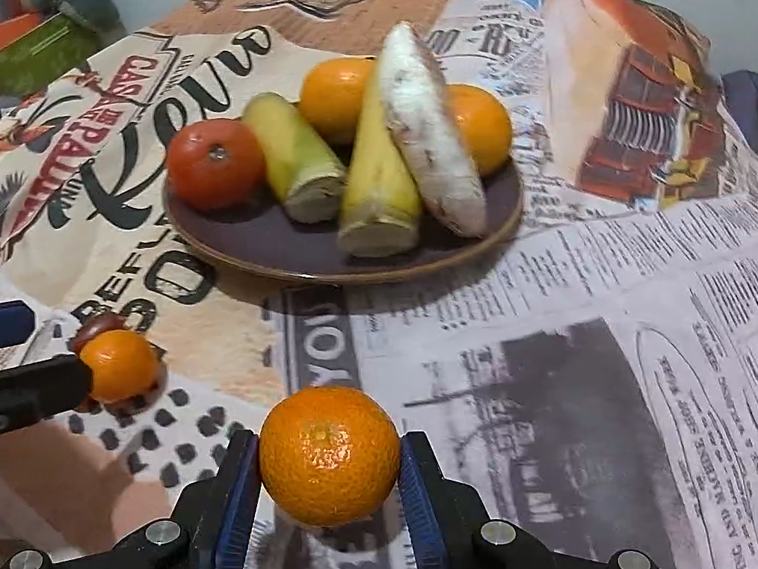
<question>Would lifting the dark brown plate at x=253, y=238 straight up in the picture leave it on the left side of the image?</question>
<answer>yes</answer>
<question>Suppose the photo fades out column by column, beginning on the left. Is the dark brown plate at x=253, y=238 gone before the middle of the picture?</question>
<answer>yes</answer>
